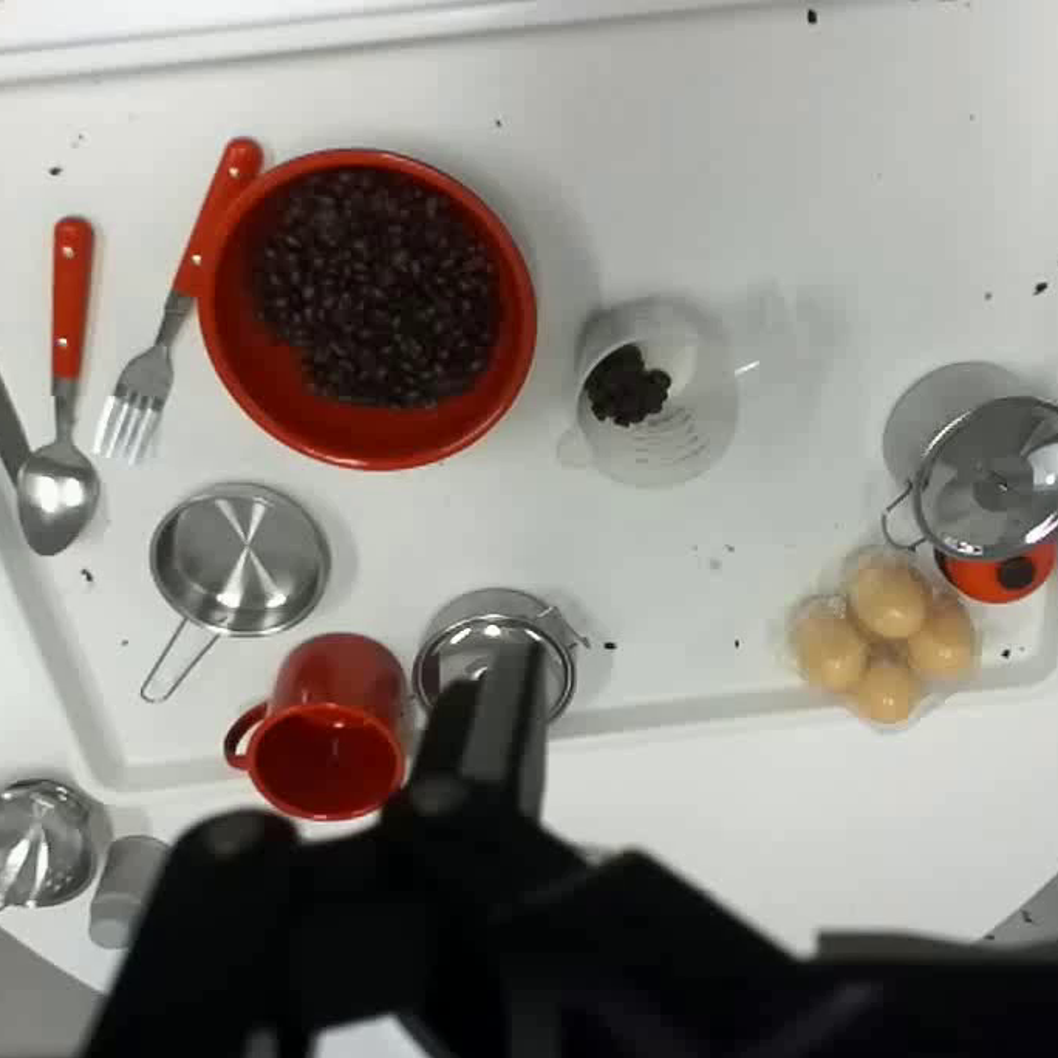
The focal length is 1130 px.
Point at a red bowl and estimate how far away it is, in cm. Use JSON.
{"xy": [327, 426], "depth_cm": 59.4}
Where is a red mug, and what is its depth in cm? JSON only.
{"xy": [342, 678], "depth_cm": 65.5}
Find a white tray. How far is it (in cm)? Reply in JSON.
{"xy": [730, 172], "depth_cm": 57.5}
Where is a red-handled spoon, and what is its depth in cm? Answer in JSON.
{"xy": [68, 348], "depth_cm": 59.5}
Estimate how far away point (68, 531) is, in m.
0.646
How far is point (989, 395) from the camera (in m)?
0.624
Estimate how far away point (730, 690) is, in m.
0.737
